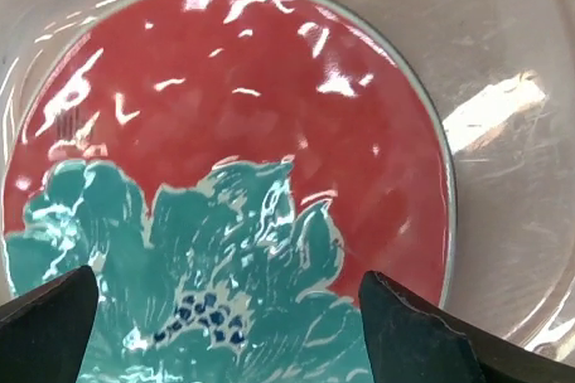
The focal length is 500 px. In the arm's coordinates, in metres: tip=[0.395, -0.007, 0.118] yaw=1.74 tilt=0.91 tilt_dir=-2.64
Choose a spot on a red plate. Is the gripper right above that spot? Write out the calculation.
Red plate: pixel (201, 74)
Spot straight below the gripper: (298, 259)
Error right in the picture ≈ -0.042 m
Error up in the picture ≈ 0.082 m
Picture right, in the arm's axes = (cos(yaw), sin(yaw)) = (cos(1.74), sin(1.74)) = (-0.168, 0.986)
Picture up, in the arm's axes = (-sin(yaw), cos(yaw)) = (-0.986, -0.168)
Move = error right · picture right + error up · picture up = -0.042 · (-0.168, 0.986) + 0.082 · (-0.986, -0.168) = (-0.074, -0.055) m
New position = tip + move = (0.395, -0.007) + (-0.074, -0.055) = (0.321, -0.062) m
Length of the move = √((-0.074)² + (-0.055)²) = 0.092 m
Lined up (within 0.02 m)? 0.092 ≥ 0.02, so no
